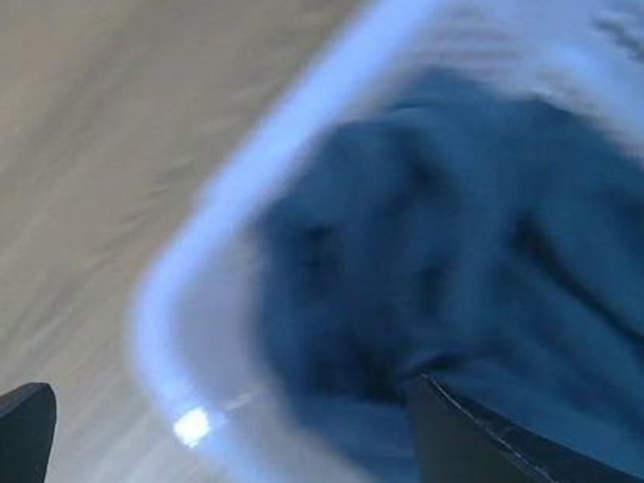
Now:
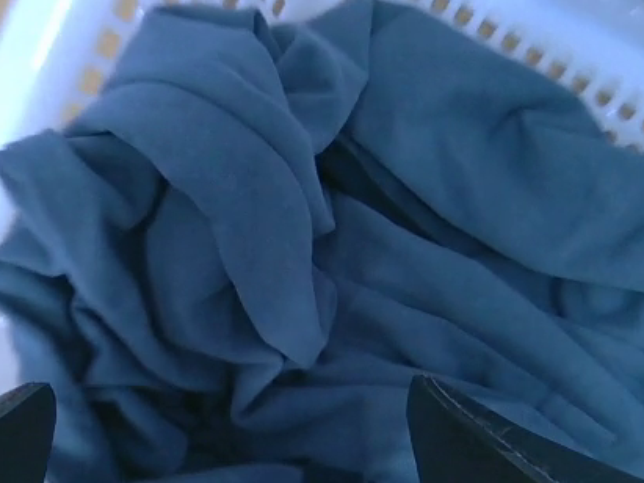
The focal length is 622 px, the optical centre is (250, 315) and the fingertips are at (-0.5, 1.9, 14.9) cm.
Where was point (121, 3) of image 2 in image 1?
[417, 55]
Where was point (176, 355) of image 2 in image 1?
[376, 314]
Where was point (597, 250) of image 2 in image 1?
out of view
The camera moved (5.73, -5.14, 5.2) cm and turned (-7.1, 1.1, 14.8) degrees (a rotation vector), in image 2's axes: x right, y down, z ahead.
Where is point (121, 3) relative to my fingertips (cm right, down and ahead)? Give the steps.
In image 1: (417, 55)
Lens distortion: small
Without the rotation = (417, 55) rotated by (7.1, -1.1, -14.8) degrees = (328, -75)
Disparity in x = 328 - 121 = 207 px
Pixels from centre = 328 - 250 = 78 px
Depth = (focal length × move right - pixels from centre × move ahead) / disparity = (622 × 5.73 - 78 × 5.2) / 207 = (3564.06 - 405.6) / 207 = 3158.46 / 207 = 15.3 cm
Right of the camera = (x - centre x) × depth / focal length = (121 - 250) × 15.3 / 622 = -3.2 cm
Down from the camera = (y - centre y) × depth / focal length = (3 - 315) × 15.3 / 622 = -7.7 cm
Offset = (right, down, depth) - fingertips = (-3.2, -7.7, 15.3) - (-0.5, 1.9, 14.9) = (-2.7, -9.6, 0.4) cm
Would closing now pinch that exact spot? no
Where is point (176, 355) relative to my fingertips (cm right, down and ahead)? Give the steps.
In image 1: (376, 314)
Lens distortion: small
Without the rotation = (376, 314) rotated by (7.1, -1.1, -14.8) degrees = (351, 206)
Disparity in x = 351 - 176 = 175 px
Pixels from centre = 351 - 250 = 101 px
Depth = (focal length × move right - pixels from centre × move ahead) / disparity = (622 × 5.73 - 101 × 5.2) / 175 = (3564.06 - 525.2) / 175 = 3038.86 / 175 = 17.4 cm
Right of the camera = (x - centre x) × depth / focal length = (176 - 250) × 17.4 / 622 = -2.1 cm
Down from the camera = (y - centre y) × depth / focal length = (355 - 315) × 17.4 / 622 = 1.1 cm
Offset = (right, down, depth) - fingertips = (-2.1, 1.1, 17.4) - (-0.5, 1.9, 14.9) = (-1.6, -0.8, 2.5) cm
Would closing now pinch that exact spot? no
